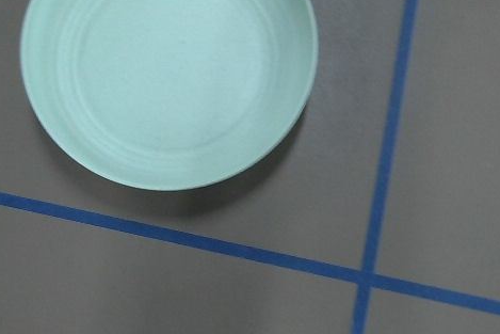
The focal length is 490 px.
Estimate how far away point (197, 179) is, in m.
0.370
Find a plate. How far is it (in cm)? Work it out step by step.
Location: (166, 81)
Opposite edges: (23, 82), (311, 82)
Size in pixels = 311 - 23 = 288 px
Actual size ≈ 21.6 cm
Depth = focal length * actual size / size in pixels = 490 * 21.6 / 288 = 36.8 cm
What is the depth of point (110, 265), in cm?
38.7
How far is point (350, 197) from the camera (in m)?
0.385
